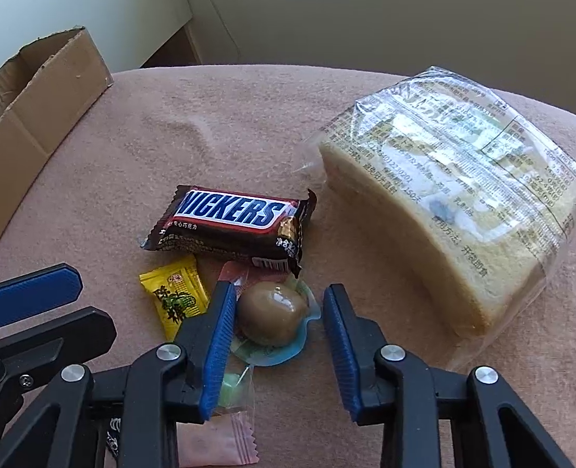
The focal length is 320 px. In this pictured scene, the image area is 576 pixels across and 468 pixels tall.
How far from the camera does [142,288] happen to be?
0.138 metres

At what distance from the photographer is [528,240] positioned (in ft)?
0.270

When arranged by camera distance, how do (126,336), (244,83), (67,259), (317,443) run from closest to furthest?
(317,443) < (126,336) < (67,259) < (244,83)

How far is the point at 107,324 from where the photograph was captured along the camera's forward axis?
3.72 inches

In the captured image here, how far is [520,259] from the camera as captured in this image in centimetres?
8.1

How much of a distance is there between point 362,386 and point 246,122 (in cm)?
15.6

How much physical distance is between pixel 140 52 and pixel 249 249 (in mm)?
560

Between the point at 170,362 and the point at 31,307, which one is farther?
the point at 31,307

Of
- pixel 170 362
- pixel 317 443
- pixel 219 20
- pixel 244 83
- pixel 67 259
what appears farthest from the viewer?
pixel 219 20

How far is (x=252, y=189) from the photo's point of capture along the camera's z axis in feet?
0.514

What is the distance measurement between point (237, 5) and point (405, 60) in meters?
0.350

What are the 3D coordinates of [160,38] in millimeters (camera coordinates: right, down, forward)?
(-253, -388, 519)

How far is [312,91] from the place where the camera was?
0.615ft

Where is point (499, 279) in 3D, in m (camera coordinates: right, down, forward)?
(0.064, 0.015, 0.082)

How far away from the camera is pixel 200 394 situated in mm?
68

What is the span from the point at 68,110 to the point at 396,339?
271 millimetres

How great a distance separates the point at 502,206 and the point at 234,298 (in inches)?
3.93

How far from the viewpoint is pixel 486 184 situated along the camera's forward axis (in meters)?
0.096

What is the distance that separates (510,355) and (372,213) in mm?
85

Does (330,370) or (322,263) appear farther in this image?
(322,263)

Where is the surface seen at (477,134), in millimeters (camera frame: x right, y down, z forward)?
(75, -37, 106)

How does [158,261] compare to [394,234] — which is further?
[158,261]

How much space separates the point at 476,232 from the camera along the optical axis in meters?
0.090
